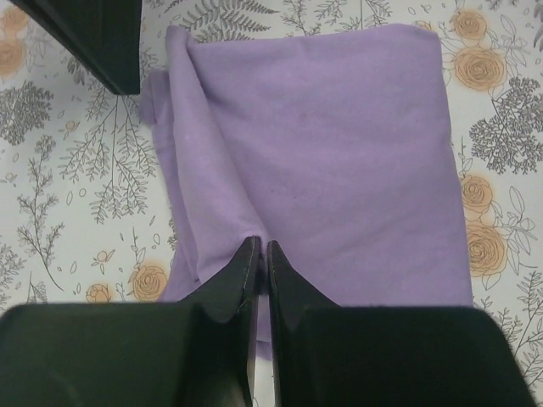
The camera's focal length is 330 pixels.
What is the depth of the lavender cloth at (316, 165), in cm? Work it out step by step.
Real span ≈ 21.3 cm
Edges: (162, 167), (454, 165)
Span in pixels = √((454 - 162)² + (167 - 165)²) = 292 px
Distance from the camera = focal length × real span / span in pixels = 330 × 21.3 / 292 = 24.1 cm
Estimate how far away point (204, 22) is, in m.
0.293
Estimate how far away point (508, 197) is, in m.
0.243
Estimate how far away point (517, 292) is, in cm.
22.8
